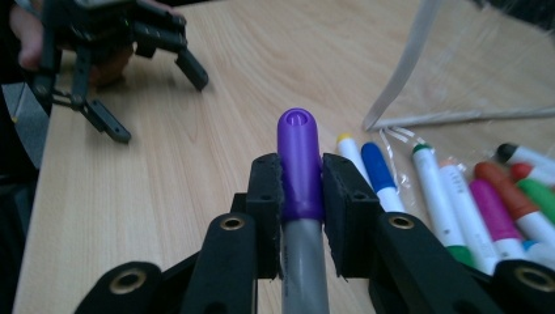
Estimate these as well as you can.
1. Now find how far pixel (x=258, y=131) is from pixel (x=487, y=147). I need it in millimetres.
Estimated: 198 mm.
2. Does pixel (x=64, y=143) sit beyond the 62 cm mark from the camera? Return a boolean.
false
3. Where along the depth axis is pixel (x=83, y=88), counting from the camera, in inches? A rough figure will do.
9 in.
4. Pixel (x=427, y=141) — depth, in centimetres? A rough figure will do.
Approximately 25 cm.
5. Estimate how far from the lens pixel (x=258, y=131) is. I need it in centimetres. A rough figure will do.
Around 26 cm.
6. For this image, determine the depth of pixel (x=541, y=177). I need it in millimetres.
I'd estimate 200 mm.
